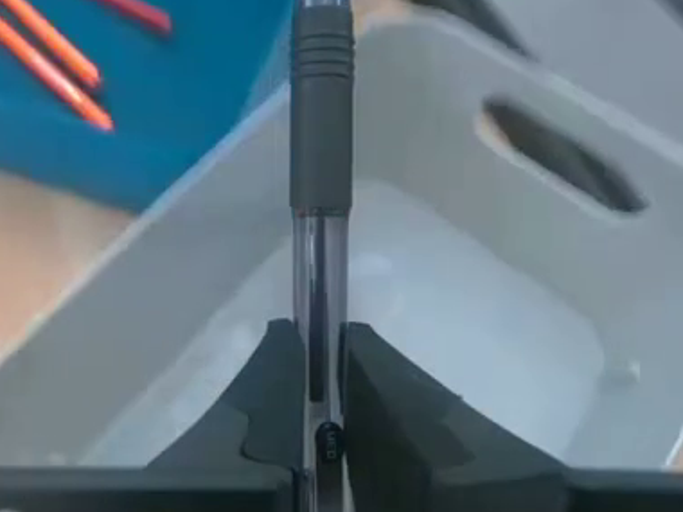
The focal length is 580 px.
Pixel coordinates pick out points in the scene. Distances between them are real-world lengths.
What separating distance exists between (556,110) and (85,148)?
0.495ft

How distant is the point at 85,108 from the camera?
240 millimetres

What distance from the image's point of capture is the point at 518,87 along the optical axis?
0.618 ft

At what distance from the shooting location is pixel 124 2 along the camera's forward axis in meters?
0.27

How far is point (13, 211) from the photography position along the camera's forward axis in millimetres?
224

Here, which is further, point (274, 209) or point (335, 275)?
point (274, 209)

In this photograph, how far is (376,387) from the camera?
8.0cm

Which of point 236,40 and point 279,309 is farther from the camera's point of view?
point 236,40

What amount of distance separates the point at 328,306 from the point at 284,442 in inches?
1.39

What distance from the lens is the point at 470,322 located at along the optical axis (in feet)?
0.75

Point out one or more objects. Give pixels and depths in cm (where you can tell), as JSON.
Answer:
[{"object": "clear barrel", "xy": [315, 353]}, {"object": "black pen", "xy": [317, 112], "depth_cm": 9.6}]

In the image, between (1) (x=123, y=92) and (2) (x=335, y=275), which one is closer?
(2) (x=335, y=275)

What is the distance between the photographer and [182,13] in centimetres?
28.2

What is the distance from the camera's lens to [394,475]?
7.2cm

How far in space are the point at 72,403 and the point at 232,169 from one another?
3.29 inches

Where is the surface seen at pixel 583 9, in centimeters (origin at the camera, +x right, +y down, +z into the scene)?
(13.0, -13.5, 34.0)

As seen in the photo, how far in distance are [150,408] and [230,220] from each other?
0.07 m

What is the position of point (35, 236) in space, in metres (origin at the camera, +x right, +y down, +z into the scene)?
(-0.124, -0.008, 0.221)
